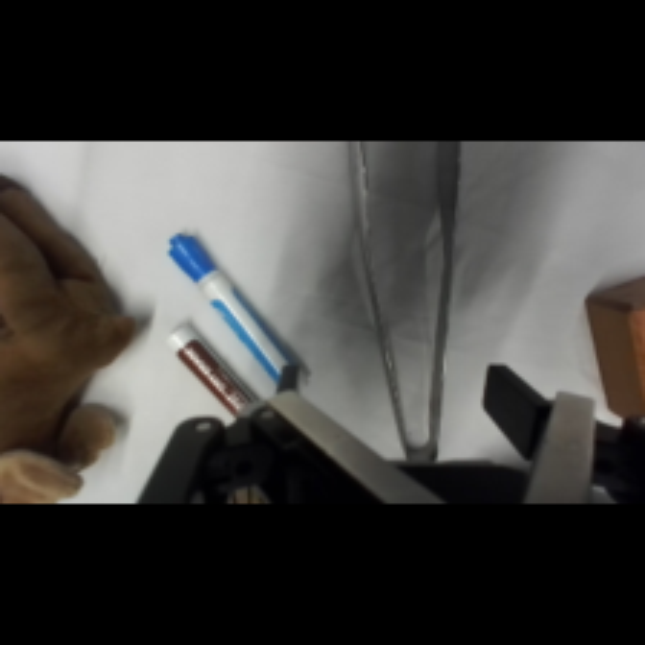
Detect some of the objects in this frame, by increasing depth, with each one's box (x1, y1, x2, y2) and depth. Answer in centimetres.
- brown plush toy: [0, 176, 135, 504], 19.6 cm
- brown wooden block: [587, 279, 645, 418], 20.5 cm
- metal tongs: [351, 141, 461, 461], 21.8 cm
- blue marker: [170, 236, 288, 383], 22.0 cm
- dark red marker: [167, 325, 259, 418], 22.7 cm

